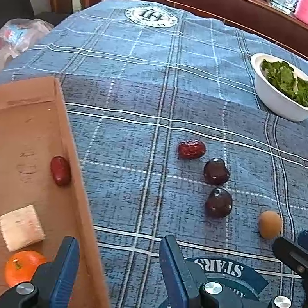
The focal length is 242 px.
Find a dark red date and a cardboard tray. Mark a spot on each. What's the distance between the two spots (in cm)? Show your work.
Dark red date: at (60, 170), depth ≈ 22.5 cm
Cardboard tray: at (36, 192), depth ≈ 22.4 cm
Offset across the image ≈ 3.2 cm
Depth offset = 22.5 − 22.4 = 0.1 cm
Straight-line distance = √(offset across the image² + depth offset²) = √(3.2² + 0.1²) = 3.2 cm
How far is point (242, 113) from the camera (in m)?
0.295
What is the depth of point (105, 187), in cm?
23.6
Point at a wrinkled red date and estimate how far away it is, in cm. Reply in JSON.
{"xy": [192, 149], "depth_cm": 24.7}
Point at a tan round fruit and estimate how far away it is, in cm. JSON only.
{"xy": [270, 224], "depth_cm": 19.9}
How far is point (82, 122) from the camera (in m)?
0.284
